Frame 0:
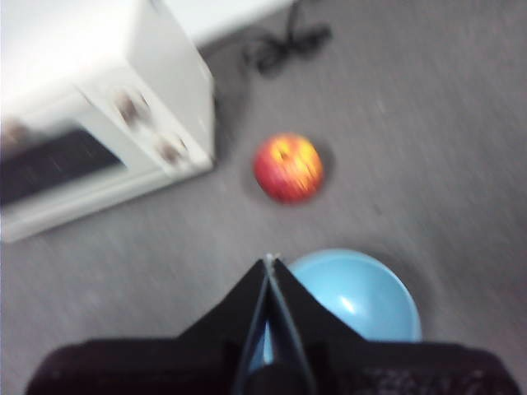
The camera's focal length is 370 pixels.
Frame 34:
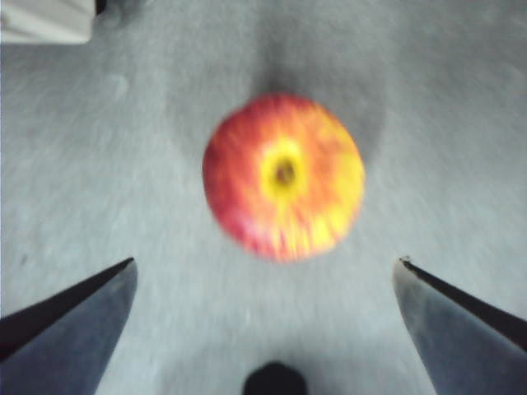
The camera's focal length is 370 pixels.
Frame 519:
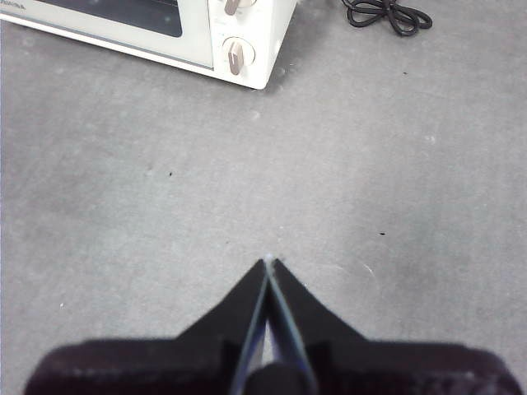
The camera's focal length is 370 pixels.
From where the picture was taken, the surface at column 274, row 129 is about 463 mm away.
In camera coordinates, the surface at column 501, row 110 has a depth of 508 mm.
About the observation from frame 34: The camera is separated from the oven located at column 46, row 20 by 164 mm.
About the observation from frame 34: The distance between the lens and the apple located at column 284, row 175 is 154 mm.
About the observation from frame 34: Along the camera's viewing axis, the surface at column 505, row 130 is 199 mm out.
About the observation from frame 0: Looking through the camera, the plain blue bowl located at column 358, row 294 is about 331 mm away.
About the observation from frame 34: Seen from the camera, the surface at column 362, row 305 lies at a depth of 221 mm.
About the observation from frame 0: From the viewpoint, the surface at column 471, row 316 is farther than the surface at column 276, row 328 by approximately 202 mm.
